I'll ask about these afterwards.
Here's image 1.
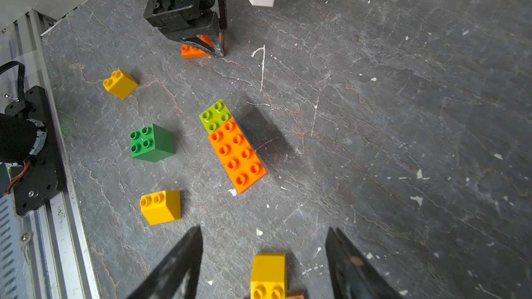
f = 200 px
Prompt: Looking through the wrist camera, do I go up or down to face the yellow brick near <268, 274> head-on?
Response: Down

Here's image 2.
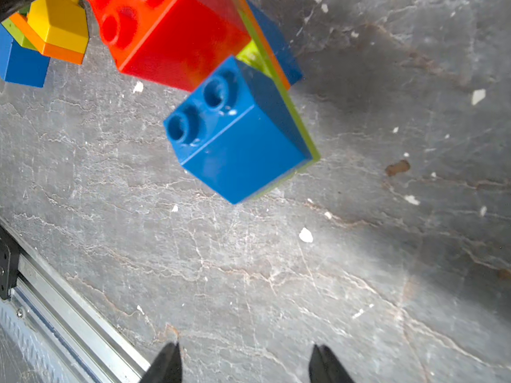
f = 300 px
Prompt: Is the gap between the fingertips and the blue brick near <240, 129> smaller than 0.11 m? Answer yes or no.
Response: Yes

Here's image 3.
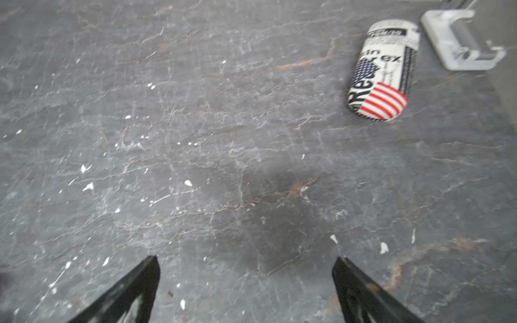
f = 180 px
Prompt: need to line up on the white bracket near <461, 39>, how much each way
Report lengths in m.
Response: 0.293 m right, 0.118 m up

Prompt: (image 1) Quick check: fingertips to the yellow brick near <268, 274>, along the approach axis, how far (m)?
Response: 0.047 m

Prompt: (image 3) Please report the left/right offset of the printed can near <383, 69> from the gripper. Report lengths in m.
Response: 0.160 m right

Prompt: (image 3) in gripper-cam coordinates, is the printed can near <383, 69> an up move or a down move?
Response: Up

